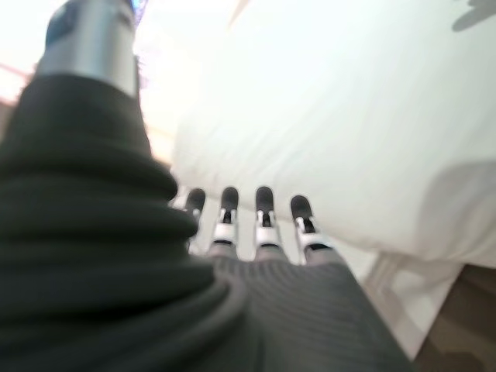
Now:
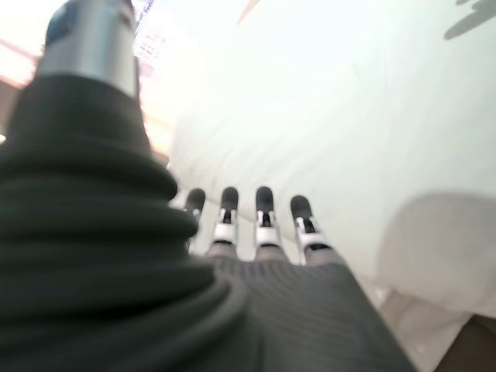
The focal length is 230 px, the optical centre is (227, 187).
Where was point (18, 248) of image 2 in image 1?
on the gripper
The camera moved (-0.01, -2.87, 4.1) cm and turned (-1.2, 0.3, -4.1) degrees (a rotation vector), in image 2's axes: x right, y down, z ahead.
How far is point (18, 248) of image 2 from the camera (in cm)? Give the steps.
Same point in image 1: it moves with the camera, so can't triangulate
Estimated depth ≈ 4.6 cm
